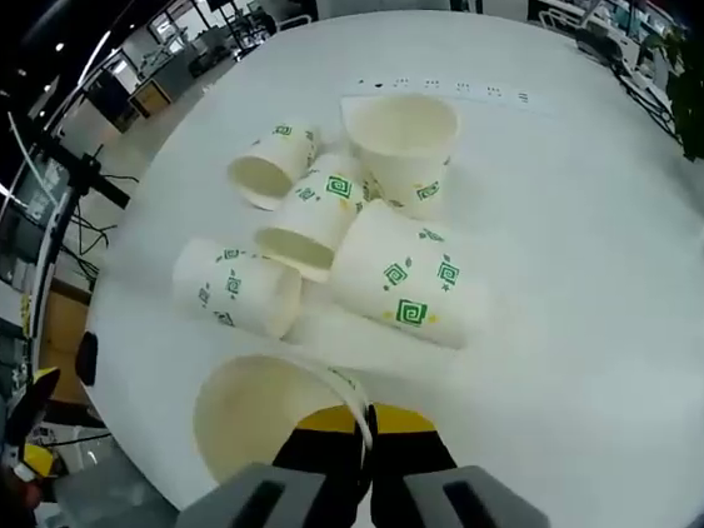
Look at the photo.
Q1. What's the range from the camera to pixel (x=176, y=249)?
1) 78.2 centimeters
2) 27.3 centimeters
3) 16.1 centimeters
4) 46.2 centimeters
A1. 2

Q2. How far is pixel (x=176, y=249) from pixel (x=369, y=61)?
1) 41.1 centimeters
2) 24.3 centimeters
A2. 1

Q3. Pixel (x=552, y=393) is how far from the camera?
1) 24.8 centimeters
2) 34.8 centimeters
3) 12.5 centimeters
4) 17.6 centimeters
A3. 3

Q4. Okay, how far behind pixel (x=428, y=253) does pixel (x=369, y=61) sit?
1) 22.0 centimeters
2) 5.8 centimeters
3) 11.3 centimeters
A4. 1

